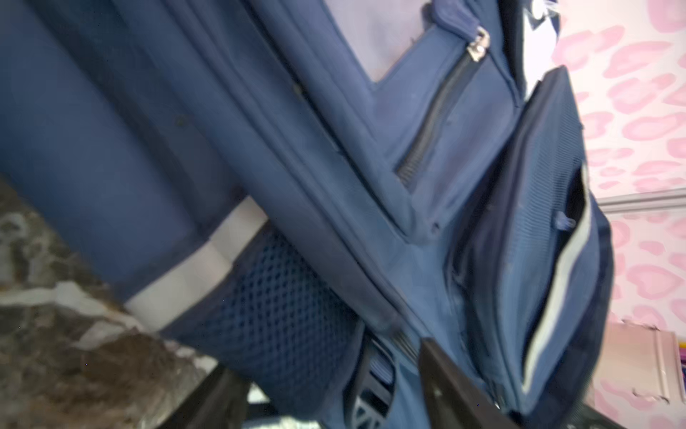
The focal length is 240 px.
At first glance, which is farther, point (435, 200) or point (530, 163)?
point (530, 163)

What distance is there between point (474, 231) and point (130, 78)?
15.1 centimetres

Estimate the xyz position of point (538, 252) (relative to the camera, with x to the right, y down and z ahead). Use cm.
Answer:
(13.7, 2.4, 16.0)

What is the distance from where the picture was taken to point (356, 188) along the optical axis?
8.2 centimetres

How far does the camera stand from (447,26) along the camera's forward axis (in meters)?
0.111

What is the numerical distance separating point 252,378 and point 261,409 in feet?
0.072

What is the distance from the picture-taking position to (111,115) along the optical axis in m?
0.061

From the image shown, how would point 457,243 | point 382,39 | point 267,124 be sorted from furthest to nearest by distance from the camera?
point 457,243 → point 382,39 → point 267,124

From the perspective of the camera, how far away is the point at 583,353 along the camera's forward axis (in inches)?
7.71

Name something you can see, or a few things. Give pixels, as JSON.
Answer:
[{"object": "mesh side pocket", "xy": [274, 297]}]

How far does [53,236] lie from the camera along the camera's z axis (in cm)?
8.4

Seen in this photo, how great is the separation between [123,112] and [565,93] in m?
0.266

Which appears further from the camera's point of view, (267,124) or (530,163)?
(530,163)

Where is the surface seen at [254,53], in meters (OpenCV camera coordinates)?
(-0.021, -0.040, 0.064)

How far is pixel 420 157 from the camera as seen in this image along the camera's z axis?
0.322 ft

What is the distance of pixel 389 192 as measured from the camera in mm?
86

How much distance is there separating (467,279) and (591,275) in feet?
0.528

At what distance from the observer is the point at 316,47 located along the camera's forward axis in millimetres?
66
